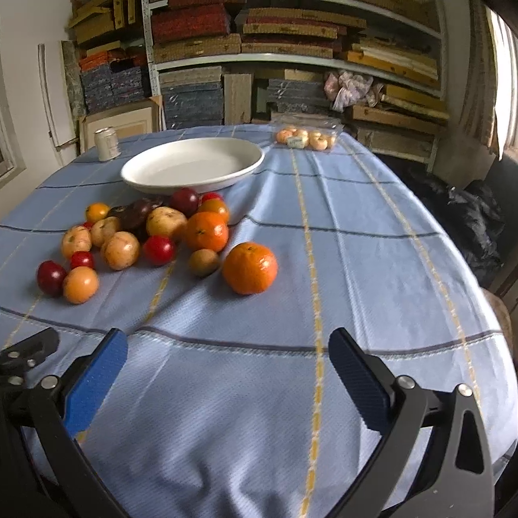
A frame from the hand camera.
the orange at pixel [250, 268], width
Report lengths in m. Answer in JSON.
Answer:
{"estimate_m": 0.046}
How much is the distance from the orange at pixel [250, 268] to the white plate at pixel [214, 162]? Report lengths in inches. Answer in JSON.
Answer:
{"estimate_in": 13.1}
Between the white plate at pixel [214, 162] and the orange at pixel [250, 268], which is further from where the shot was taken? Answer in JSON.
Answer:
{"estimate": "white plate"}
